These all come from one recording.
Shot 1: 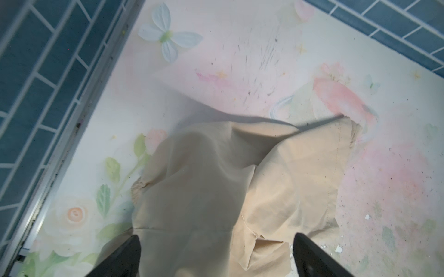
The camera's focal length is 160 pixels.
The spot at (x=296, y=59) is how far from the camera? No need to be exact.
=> 35 cm.
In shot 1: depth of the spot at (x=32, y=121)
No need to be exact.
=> 24 cm.
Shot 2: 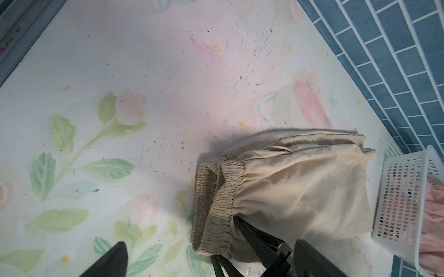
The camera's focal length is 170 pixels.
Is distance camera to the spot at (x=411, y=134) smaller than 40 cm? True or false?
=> False.
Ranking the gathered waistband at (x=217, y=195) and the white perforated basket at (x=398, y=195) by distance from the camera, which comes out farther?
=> The white perforated basket.
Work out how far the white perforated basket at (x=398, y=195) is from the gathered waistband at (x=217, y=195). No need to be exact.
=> 66 cm.
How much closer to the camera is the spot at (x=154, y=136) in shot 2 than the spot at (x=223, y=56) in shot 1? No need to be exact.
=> 8 cm.
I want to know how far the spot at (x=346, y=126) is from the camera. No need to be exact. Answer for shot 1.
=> 33 cm.
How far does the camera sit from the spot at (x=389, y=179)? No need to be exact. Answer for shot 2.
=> 62 cm.
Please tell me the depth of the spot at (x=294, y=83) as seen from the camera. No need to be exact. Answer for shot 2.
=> 43 cm.
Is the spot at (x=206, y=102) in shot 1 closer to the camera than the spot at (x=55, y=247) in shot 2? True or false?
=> False.
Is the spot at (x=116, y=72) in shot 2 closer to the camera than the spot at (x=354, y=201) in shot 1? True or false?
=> True.
